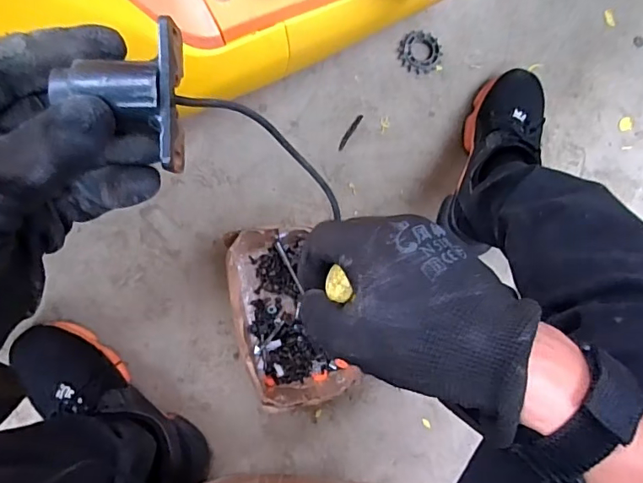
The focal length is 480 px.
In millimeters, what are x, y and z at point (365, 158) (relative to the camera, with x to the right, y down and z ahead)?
(64, -120, 698)

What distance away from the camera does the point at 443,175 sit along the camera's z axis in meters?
0.710

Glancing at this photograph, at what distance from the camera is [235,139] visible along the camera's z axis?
2.212 feet

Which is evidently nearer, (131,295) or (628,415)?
(628,415)

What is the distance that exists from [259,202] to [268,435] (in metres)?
0.313

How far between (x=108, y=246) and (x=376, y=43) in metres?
0.482

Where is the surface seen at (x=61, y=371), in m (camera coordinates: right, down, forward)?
(-0.306, 0.152, 0.567)

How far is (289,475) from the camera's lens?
1.977 ft

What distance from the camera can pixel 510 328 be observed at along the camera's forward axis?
19.9cm

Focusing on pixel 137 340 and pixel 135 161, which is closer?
pixel 135 161

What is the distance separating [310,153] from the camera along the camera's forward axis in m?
0.689

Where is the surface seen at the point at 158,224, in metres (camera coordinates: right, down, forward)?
(-0.224, -0.024, 0.660)

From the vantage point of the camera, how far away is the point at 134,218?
2.148 ft

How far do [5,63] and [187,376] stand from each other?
0.521 metres

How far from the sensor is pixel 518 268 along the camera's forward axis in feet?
1.465

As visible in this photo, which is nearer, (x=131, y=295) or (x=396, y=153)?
(x=131, y=295)

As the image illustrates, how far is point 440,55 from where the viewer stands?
2.372 ft

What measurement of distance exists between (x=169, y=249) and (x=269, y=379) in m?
0.222

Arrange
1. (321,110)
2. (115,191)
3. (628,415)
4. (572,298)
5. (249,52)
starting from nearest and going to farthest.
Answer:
(628,415), (115,191), (572,298), (249,52), (321,110)

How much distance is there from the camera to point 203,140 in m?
0.670

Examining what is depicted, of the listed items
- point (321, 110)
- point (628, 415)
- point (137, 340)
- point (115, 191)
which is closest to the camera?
point (628, 415)

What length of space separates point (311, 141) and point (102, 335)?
385 mm

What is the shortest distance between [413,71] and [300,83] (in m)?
0.169
